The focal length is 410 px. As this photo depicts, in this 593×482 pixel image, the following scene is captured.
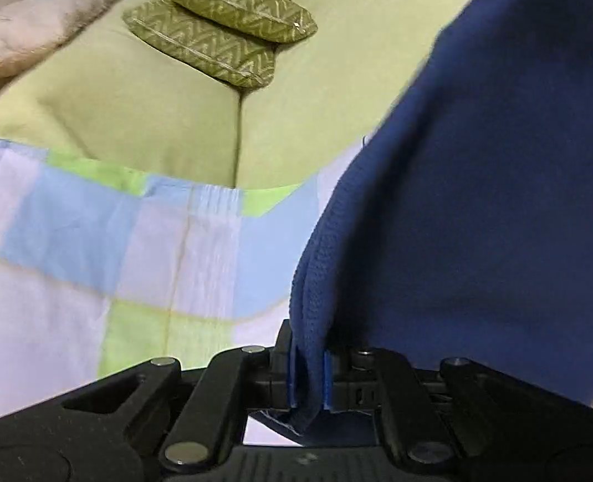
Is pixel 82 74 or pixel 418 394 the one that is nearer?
pixel 418 394

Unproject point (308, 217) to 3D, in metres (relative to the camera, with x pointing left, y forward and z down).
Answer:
(-0.014, 0.479, -0.027)

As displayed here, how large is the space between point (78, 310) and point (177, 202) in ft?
0.671

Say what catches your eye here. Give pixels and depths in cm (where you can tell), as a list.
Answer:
- plain green sheet [133, 111]: 62.8 cm
- checked bed cover [61, 273]: 39.8 cm
- beige pillow [16, 34]: 70.1 cm
- navy blue garment [504, 205]

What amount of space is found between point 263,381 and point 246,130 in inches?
30.60

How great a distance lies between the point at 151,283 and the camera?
45.7 centimetres

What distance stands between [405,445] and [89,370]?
0.387m

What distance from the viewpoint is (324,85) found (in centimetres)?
68.2

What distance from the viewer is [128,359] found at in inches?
15.52

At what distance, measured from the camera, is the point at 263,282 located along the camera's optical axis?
0.485 metres

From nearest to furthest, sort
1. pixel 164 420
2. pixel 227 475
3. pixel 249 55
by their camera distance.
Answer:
pixel 227 475
pixel 164 420
pixel 249 55

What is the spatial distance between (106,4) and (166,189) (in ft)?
2.365

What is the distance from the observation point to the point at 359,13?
28.34 inches

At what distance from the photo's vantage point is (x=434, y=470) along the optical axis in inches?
2.20

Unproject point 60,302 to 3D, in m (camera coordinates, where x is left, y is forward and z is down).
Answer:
(0.246, 0.382, 0.064)

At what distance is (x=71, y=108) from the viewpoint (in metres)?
0.534

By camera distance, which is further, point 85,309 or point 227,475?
point 85,309

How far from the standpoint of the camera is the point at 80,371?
1.169ft
